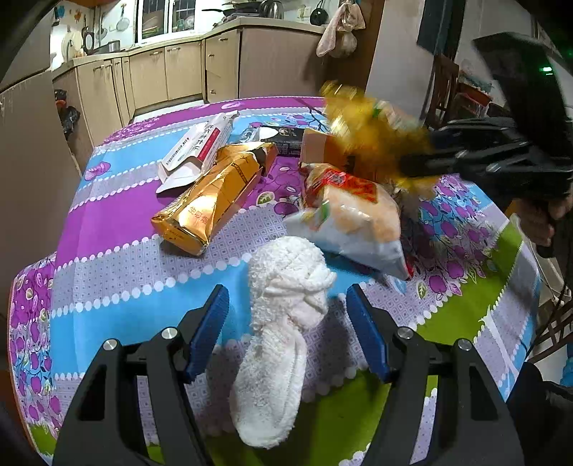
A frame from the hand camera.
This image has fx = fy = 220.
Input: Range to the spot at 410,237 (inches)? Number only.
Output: 7
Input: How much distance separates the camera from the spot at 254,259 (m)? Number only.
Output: 0.11
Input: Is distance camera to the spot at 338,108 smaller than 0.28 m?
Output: Yep.
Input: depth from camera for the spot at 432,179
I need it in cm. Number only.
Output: 14
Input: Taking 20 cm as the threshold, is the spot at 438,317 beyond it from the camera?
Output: Nope.
